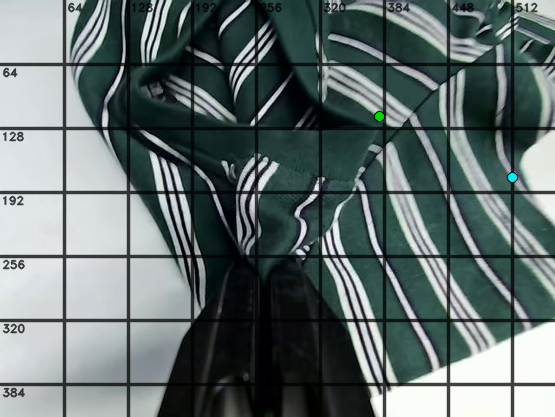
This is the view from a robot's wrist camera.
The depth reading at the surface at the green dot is 0.126 m.
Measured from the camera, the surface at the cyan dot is 0.126 m away.
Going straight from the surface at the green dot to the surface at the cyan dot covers 0.070 m.
